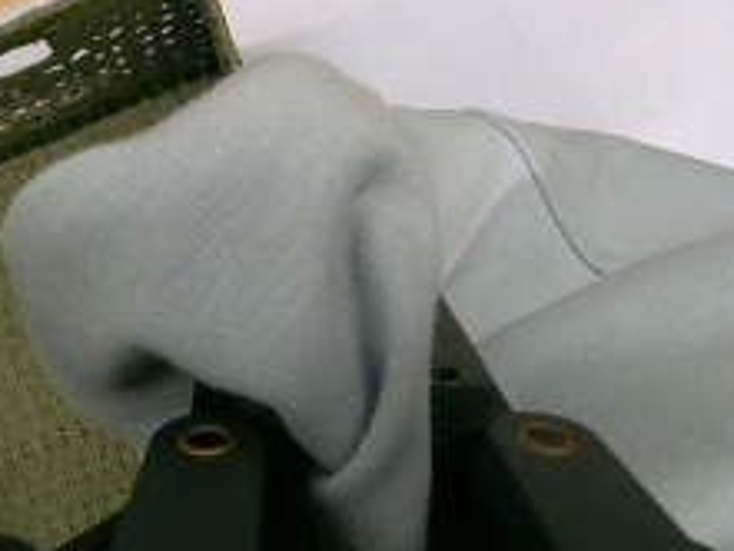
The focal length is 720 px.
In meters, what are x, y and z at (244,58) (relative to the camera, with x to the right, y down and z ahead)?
(-0.078, -0.136, 0.445)

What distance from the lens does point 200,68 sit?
16.54 inches

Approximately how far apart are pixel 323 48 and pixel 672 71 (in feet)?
0.69

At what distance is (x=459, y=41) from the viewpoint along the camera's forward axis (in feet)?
1.51

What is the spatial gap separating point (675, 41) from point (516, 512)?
0.47m

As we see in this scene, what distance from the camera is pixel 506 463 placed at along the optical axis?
0.07 m

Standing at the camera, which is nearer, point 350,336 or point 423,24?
point 350,336

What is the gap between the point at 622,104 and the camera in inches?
18.29

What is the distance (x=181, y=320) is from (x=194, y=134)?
21 millimetres

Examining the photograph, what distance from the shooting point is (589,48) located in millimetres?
467

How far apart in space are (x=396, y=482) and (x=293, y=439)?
1.3cm

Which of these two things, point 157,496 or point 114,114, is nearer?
point 157,496

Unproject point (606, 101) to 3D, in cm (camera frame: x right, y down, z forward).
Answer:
(14.2, -10.5, 46.4)

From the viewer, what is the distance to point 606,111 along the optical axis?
463 millimetres

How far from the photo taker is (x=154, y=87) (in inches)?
16.49

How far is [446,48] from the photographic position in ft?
1.50

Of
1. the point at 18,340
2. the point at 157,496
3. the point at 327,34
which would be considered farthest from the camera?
the point at 327,34
